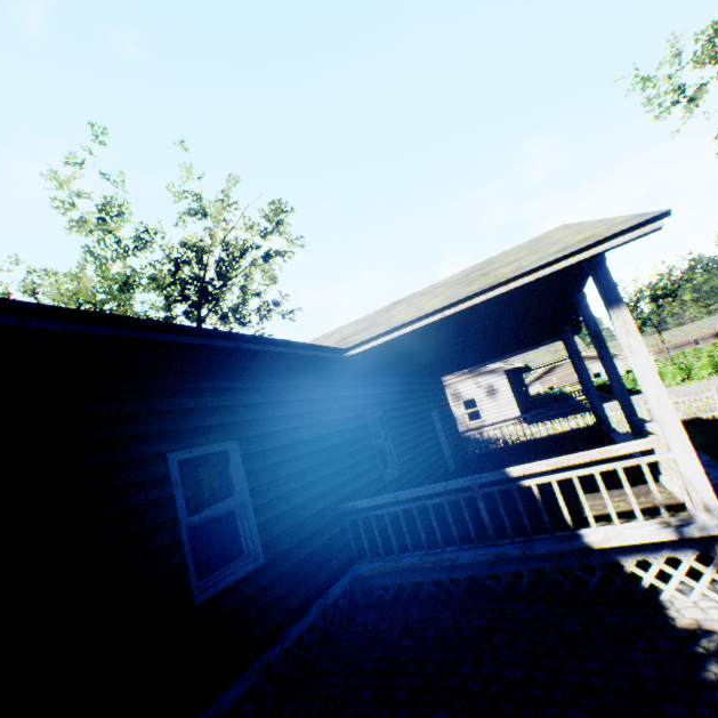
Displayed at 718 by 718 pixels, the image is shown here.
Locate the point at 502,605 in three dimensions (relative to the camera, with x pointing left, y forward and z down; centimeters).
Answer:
(-195, 494, 336)

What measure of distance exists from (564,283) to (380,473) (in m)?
5.23

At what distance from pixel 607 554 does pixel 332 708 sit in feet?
12.3

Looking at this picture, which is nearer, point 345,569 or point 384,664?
point 384,664

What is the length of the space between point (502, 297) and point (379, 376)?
4.86 meters

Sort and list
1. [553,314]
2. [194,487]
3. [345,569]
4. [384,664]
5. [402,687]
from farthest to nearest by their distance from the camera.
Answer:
[553,314] → [194,487] → [345,569] → [384,664] → [402,687]

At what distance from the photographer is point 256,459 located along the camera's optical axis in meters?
5.14

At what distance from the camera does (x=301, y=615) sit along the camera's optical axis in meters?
4.87

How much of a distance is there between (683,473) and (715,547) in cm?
84

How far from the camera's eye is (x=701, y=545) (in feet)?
13.9

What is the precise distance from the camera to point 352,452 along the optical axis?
292 inches

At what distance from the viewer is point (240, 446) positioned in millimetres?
4978

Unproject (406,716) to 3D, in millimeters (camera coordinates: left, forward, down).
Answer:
(-465, 3524, 3481)

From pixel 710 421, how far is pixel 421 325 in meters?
14.6

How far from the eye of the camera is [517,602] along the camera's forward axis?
4951 millimetres

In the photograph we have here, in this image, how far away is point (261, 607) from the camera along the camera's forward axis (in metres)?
4.39

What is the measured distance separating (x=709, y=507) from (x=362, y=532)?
461cm

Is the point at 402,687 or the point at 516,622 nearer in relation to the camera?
the point at 402,687

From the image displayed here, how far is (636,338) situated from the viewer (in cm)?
456

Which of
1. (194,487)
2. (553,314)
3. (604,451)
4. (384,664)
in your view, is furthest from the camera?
(553,314)

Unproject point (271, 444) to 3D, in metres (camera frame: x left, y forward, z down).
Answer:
(1.33, 5.51, 1.30)

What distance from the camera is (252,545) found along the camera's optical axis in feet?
15.2
